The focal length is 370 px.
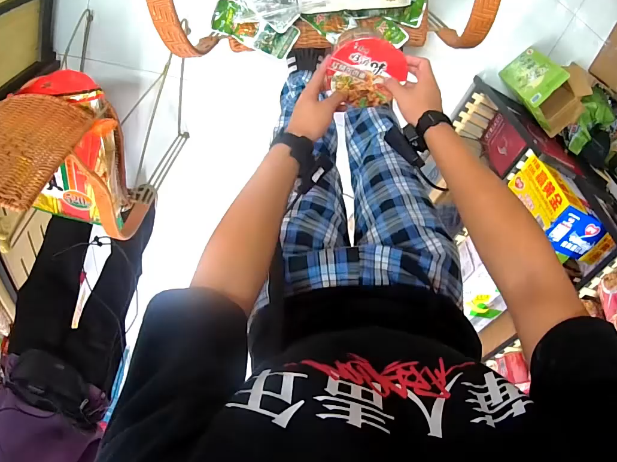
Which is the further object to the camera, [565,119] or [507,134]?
[507,134]

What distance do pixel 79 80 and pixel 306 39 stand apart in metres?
0.516

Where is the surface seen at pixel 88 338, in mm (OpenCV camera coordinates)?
(-677, 319, 942)

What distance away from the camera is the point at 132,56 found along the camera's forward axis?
42.23 inches

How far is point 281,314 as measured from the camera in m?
0.526

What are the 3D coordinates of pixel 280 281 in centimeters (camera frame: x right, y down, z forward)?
(-4.5, 7.8, 57.5)

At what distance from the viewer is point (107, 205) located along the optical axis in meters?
0.712

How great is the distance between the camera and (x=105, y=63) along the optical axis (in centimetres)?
109.0

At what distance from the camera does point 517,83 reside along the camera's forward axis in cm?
99.6

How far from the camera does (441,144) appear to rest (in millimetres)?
475

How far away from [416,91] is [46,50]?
4.227ft

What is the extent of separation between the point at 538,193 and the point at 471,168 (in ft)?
1.575

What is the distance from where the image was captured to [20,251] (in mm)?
1187

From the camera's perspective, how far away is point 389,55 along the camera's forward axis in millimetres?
542

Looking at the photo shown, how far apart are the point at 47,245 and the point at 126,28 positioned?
82.6cm

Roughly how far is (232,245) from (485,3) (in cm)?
49.9

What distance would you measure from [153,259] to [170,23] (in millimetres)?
1231

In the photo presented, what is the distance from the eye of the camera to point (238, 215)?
0.441m

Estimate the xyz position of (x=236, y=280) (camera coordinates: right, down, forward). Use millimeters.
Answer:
(-82, 55, 412)
